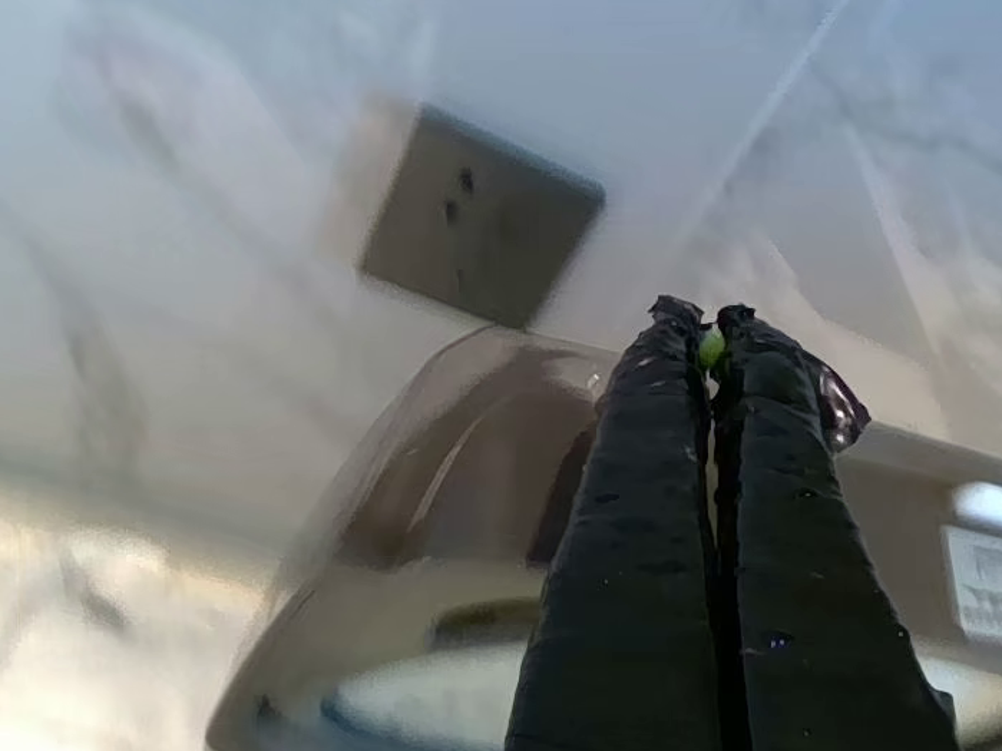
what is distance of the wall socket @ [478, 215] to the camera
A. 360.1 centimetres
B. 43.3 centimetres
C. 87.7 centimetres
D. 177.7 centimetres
B.
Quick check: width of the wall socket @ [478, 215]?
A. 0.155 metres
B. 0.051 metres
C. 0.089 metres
C.
